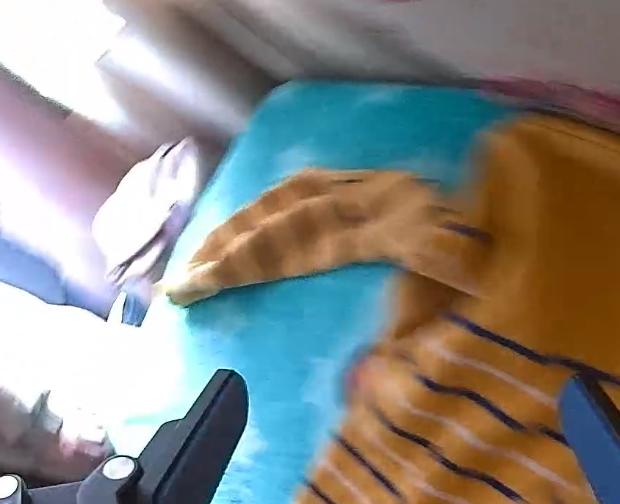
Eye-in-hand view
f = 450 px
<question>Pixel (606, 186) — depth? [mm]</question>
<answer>roughly 217 millimeters</answer>
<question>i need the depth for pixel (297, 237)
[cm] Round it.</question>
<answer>roughly 40 centimeters</answer>
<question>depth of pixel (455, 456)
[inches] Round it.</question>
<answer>roughly 9 inches</answer>
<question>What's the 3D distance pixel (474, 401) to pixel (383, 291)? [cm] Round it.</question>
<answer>roughly 13 centimeters</answer>
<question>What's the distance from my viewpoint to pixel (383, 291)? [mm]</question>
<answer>roughly 337 millimeters</answer>
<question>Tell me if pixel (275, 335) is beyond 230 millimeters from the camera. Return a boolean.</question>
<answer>true</answer>
